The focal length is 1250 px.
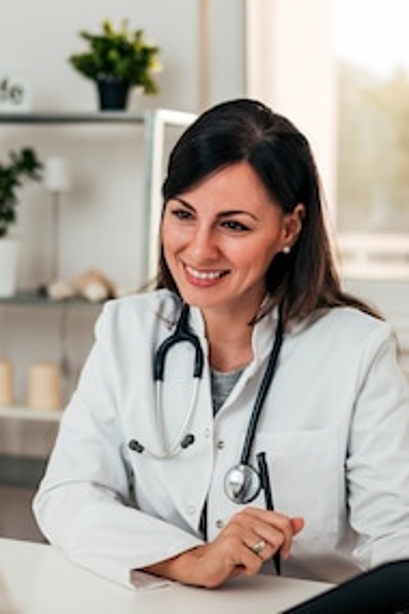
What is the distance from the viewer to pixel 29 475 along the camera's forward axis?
3.23 meters

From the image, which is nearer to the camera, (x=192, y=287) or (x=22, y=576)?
(x=22, y=576)

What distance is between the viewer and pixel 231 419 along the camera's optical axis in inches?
69.0

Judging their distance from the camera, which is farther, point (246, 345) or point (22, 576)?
point (246, 345)

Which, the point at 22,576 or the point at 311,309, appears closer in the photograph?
the point at 22,576

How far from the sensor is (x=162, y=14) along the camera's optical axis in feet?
10.5

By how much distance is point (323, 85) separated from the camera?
3.20 m

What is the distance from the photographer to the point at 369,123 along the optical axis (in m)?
3.17

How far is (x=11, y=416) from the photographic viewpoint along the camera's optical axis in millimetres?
3239

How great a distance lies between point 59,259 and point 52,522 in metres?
1.85

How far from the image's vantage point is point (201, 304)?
1774 mm

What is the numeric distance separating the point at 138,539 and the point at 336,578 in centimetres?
37

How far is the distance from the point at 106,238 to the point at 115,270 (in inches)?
3.5

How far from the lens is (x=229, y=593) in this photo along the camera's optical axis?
1432 mm

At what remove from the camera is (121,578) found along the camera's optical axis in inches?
57.2

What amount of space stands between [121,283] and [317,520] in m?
1.68

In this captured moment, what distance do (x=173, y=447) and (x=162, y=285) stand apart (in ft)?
0.91

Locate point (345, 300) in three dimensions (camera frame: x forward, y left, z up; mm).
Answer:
(1877, -213, 10)

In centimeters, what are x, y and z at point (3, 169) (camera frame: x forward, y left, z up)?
(305, 49, 34)

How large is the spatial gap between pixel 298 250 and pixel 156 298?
223 millimetres

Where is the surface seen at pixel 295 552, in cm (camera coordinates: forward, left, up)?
(174, -13, -34)
